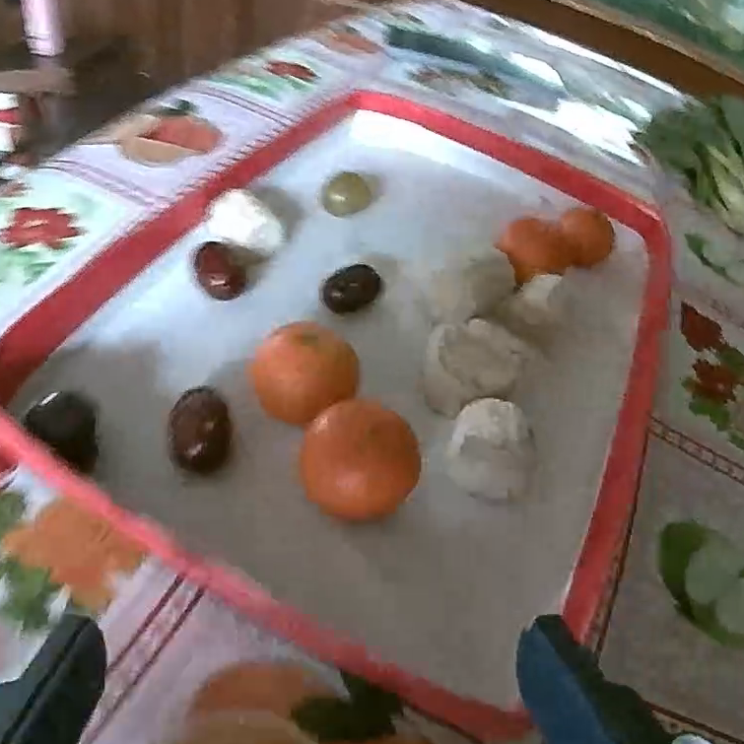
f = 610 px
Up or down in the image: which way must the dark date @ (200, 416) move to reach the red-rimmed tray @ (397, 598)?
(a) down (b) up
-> a
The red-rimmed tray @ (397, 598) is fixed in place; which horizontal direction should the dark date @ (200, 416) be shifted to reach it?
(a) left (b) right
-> b
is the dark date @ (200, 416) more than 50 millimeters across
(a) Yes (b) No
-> b
